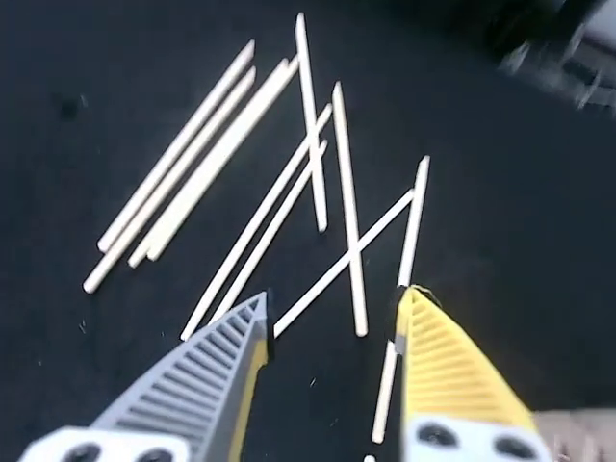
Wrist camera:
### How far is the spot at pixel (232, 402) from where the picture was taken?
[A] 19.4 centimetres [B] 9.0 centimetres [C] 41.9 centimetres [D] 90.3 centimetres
B

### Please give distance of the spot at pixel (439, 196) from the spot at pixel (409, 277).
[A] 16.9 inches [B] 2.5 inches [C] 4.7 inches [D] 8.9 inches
B

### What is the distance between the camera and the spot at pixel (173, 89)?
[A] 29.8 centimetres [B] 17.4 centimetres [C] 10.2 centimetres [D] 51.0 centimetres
A

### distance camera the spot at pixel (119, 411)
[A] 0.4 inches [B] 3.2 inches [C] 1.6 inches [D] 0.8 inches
B

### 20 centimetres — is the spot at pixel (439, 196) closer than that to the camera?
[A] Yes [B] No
B

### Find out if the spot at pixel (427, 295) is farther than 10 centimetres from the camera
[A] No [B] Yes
B

